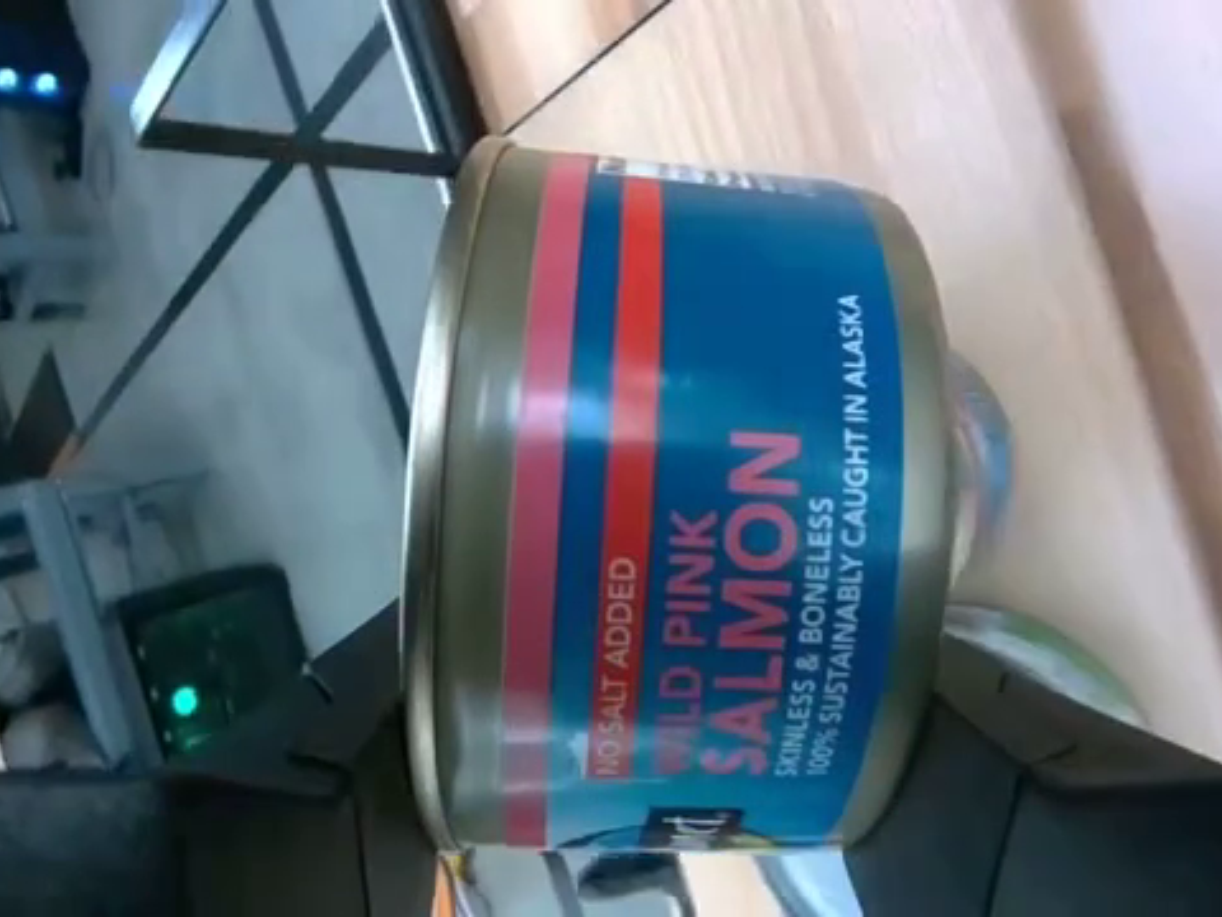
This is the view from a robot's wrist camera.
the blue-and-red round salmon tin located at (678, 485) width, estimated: 47 millimetres
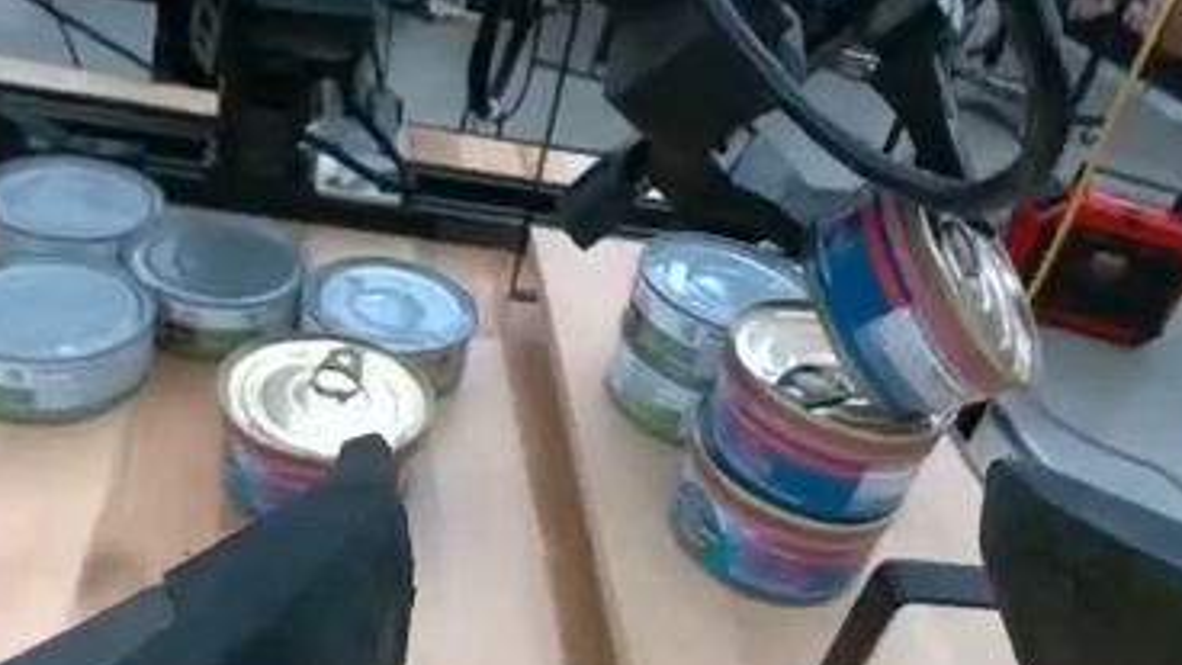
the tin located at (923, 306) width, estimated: 62 millimetres
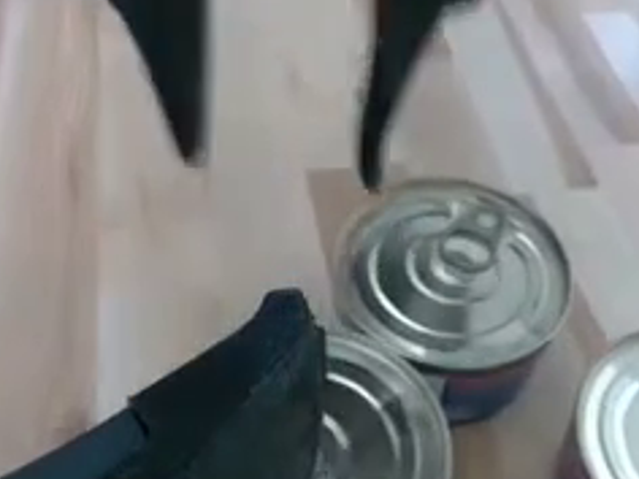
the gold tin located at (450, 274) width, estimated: 81 millimetres
